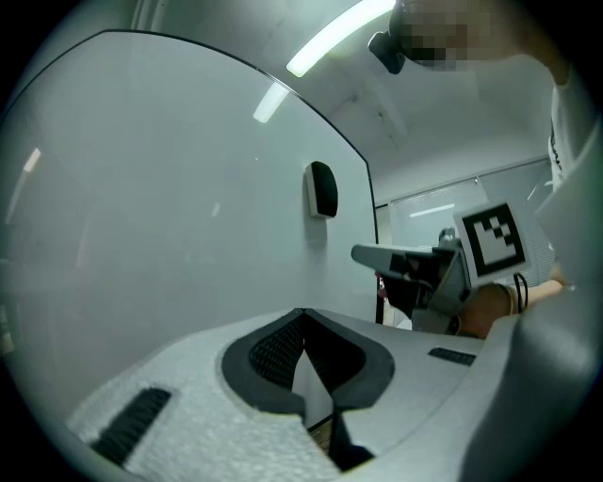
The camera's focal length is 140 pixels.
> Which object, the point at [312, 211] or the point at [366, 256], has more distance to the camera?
When the point at [312, 211] and the point at [366, 256] are compared by camera distance, the farther is the point at [312, 211].
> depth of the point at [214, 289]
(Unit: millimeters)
From the viewpoint of this photo, the point at [214, 289] is 143 millimeters away.
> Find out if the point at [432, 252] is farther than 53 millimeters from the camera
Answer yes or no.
yes
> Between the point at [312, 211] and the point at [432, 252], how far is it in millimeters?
The distance separating the point at [432, 252] and the point at [312, 211] is roughly 196 millimeters.
